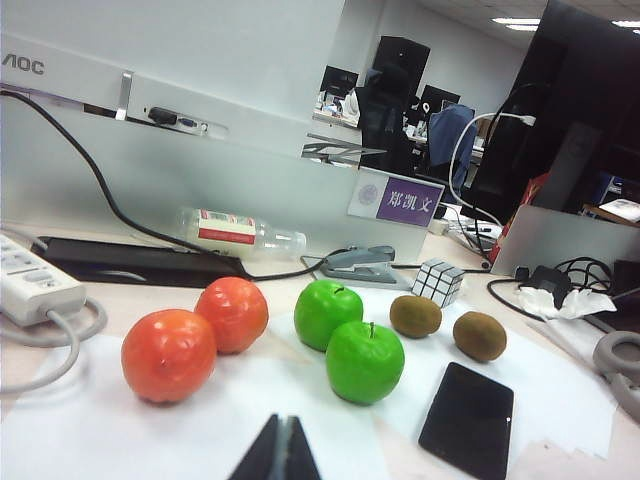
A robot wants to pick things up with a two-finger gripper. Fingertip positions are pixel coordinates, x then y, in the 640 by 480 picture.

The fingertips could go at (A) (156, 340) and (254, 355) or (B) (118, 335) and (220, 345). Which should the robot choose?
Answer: B

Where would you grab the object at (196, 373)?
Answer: [[112, 358], [222, 353]]

